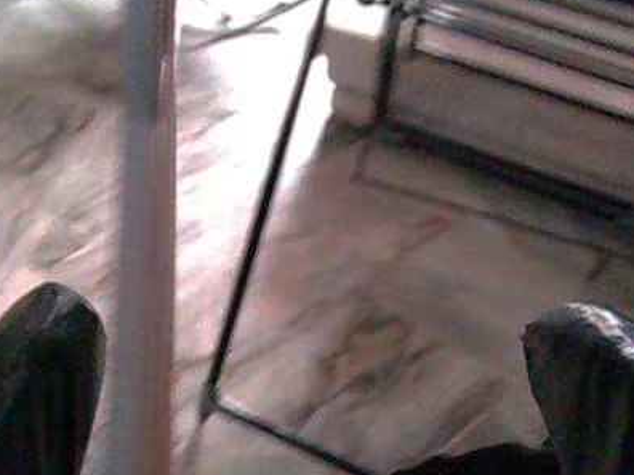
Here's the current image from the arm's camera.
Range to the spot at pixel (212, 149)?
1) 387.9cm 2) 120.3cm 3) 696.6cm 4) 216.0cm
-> 2
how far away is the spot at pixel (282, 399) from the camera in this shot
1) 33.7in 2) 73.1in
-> 1
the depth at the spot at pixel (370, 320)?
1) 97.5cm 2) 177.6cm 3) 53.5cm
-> 1
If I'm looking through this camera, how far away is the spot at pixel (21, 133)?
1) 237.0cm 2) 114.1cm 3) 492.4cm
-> 2
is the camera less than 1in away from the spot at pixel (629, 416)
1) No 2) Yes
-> 1
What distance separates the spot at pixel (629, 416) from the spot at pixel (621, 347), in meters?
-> 0.009m
